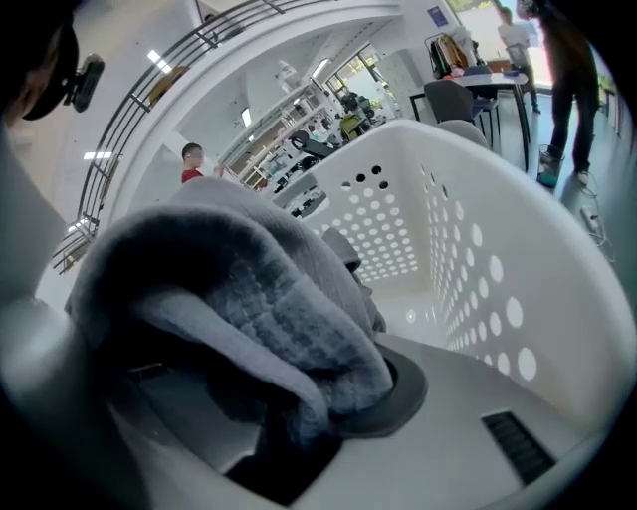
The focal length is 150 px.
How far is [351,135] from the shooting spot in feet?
4.762

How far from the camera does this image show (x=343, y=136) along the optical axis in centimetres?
165.8

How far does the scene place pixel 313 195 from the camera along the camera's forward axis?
2836mm

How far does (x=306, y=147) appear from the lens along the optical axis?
1.119 metres
